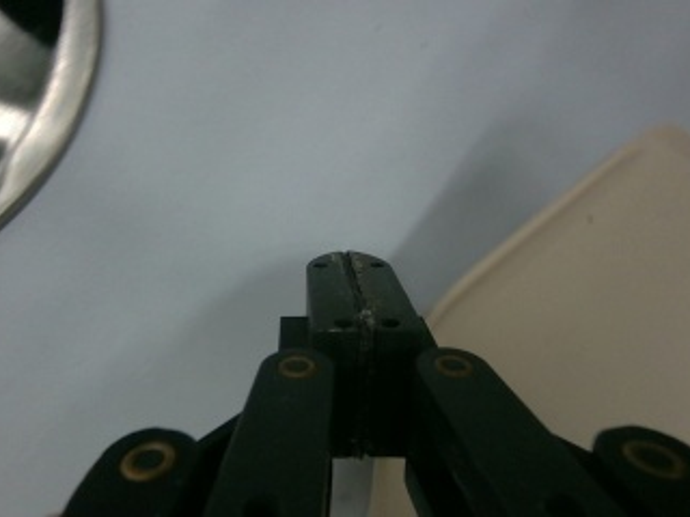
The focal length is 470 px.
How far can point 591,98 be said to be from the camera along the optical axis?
0.455ft

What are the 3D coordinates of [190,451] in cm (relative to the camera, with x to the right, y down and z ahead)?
(-1.7, 2.1, 5.1)

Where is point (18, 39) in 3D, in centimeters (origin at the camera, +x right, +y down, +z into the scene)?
(-8.4, -5.7, 11.4)

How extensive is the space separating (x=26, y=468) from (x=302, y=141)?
10.0 centimetres

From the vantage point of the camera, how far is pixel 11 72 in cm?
11.1

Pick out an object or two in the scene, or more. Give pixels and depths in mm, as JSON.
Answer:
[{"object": "flat wooden spatula blade", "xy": [630, 324], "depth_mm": 114}]

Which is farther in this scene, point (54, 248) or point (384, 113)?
point (384, 113)

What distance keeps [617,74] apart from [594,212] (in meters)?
0.05

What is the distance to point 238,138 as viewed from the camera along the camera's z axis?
12.0cm

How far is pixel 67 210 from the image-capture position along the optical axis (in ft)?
0.36

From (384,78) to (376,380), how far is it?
90 mm

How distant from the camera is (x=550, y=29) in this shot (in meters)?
0.14

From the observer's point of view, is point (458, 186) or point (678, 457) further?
point (458, 186)

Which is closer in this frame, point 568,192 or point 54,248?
point 54,248

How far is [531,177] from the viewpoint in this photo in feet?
0.43

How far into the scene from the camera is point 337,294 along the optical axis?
82 millimetres

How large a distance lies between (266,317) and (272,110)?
0.06 m

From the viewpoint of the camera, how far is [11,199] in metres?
0.10
